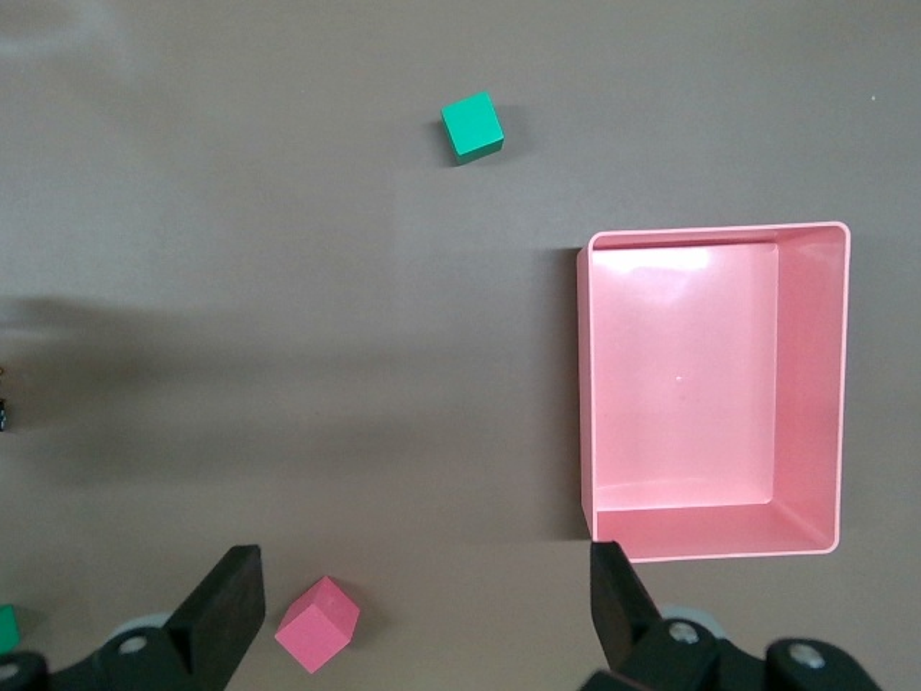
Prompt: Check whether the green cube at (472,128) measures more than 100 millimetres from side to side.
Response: No

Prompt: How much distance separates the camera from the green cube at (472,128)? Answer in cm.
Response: 54.4

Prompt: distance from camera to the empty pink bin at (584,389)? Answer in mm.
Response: 584

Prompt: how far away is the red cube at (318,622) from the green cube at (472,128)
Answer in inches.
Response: 21.1

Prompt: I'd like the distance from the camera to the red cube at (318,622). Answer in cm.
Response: 59.1

